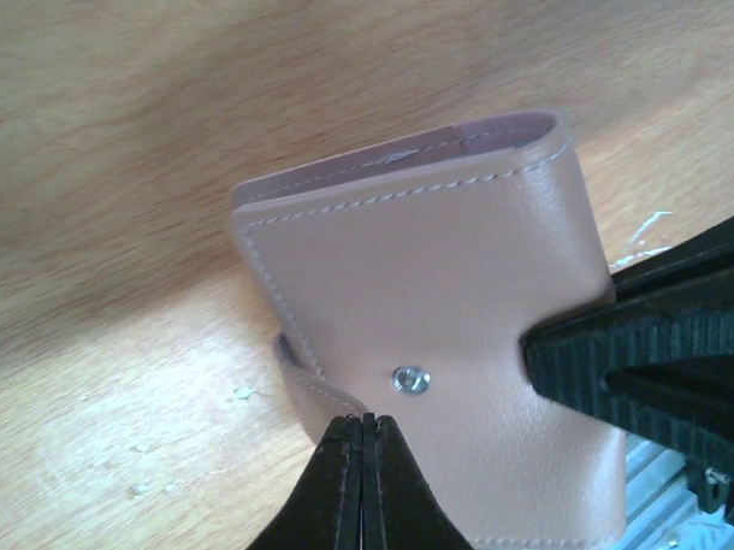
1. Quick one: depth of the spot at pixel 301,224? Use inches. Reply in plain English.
The camera is 3.6 inches from the spot at pixel 301,224.
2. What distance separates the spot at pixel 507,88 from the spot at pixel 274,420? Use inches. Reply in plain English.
About 5.7 inches apart.
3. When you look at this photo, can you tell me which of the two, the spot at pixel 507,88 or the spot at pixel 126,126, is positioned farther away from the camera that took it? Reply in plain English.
I'd go with the spot at pixel 507,88.
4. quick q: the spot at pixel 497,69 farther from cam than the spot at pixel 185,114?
yep
